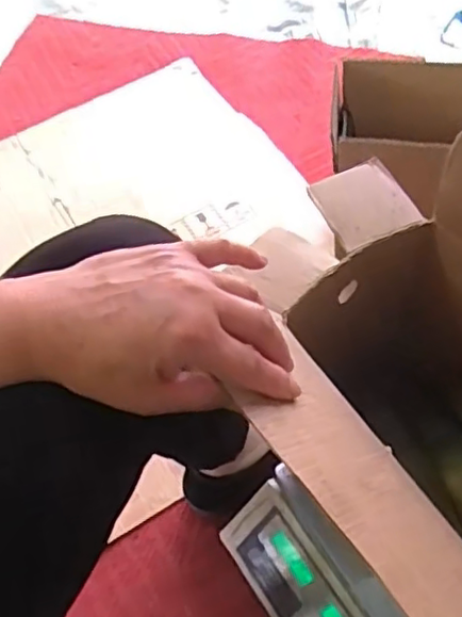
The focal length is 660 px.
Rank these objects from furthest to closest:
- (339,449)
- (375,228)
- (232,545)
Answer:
(232,545) > (375,228) > (339,449)

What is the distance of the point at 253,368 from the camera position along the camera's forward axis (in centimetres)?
33.4

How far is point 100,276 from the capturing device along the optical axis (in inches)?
13.39

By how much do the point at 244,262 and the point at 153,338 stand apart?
8.9cm

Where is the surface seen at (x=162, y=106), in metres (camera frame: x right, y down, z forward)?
(-0.108, -0.333, 1.113)

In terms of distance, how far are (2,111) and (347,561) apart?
0.90 m

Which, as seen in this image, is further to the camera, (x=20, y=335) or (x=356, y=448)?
(x=356, y=448)

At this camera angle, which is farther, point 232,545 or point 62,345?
point 232,545

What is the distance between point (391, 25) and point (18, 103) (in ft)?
2.14

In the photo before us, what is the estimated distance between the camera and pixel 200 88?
1.12 metres

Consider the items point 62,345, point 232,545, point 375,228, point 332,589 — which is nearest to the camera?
point 62,345

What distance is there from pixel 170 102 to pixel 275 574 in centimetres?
76.3

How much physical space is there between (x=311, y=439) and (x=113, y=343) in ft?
0.37

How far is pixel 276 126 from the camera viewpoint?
108.6 cm

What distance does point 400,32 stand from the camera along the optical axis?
1.15 metres

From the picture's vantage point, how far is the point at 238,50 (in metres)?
1.11

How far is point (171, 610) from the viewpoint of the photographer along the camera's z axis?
0.71 m

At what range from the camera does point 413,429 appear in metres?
0.57

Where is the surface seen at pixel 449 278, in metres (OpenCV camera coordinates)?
(0.176, -0.024, 0.513)

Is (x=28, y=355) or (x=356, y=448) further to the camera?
(x=356, y=448)

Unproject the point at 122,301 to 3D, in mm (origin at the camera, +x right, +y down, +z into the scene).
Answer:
(-50, -4, 325)

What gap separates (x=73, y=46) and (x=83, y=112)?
6.19 inches

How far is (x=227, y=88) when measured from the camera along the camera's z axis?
1.10m
